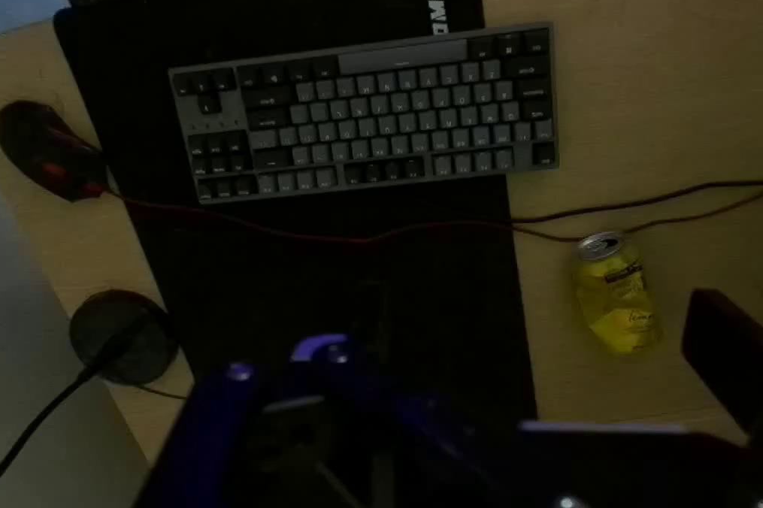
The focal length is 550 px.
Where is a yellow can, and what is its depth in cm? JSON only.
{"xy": [616, 301], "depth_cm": 54.8}
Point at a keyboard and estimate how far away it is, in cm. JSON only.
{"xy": [379, 118], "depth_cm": 53.1}
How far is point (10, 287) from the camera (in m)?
1.008
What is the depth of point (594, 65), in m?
0.519
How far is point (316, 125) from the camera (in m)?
0.533
